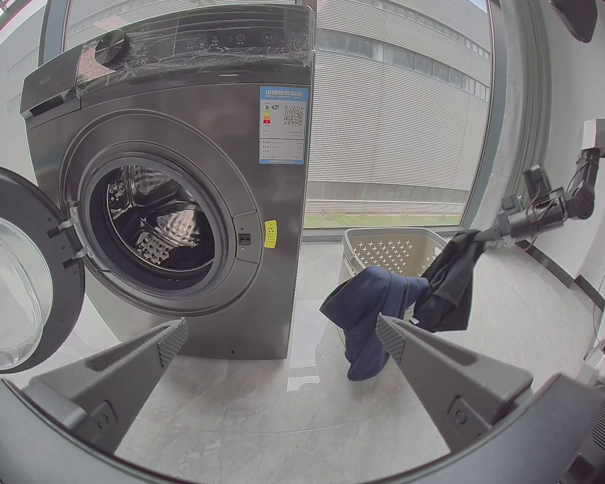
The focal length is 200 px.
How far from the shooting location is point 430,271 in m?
0.501

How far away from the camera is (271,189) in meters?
0.302

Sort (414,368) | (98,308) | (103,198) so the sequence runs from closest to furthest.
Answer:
(414,368)
(103,198)
(98,308)

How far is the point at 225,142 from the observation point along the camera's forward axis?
0.252 meters

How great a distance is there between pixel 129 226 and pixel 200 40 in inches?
20.13

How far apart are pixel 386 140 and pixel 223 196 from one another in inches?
43.58

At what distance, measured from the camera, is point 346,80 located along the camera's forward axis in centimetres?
84.9

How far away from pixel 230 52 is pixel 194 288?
43.4 centimetres

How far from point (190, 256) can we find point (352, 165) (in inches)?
38.25

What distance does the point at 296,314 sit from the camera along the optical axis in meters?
0.780

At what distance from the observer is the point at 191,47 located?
165mm

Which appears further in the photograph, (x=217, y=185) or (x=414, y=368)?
(x=217, y=185)

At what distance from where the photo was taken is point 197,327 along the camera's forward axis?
46.6 centimetres

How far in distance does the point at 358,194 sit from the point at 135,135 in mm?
1173

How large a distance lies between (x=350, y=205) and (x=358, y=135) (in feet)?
1.401

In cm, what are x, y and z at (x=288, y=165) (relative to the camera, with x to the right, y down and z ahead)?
(-1.9, -11.2, 28.5)

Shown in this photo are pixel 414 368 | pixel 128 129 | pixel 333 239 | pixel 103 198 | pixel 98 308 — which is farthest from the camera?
pixel 333 239

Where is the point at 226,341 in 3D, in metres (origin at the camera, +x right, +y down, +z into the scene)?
(-0.203, 0.279, 0.510)

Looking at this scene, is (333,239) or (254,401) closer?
(254,401)

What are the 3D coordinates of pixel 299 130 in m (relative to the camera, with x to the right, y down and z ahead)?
(-0.002, -0.157, 0.260)

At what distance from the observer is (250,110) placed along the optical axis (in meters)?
0.233

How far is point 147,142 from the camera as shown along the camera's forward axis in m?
0.235

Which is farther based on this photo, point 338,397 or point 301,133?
point 338,397
